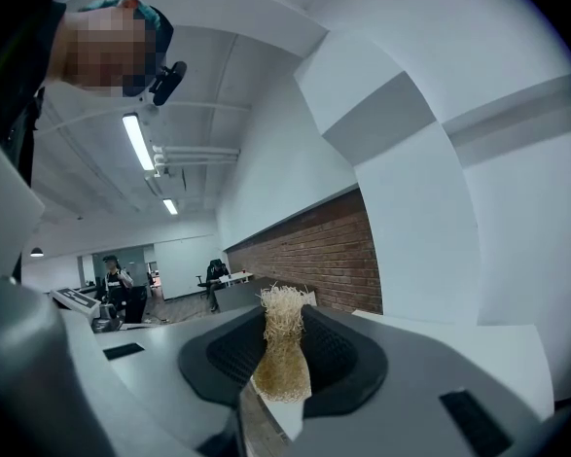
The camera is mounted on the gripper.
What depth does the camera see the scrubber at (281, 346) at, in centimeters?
That's 9.2 cm.
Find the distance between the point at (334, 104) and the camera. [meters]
0.473 m.
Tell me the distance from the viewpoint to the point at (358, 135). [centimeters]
It's 49.3 cm away.
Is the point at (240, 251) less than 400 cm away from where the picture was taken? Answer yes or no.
Yes
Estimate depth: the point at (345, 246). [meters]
Close to 0.928 m.
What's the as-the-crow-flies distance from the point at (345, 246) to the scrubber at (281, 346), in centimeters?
I'd say 92.8 cm.
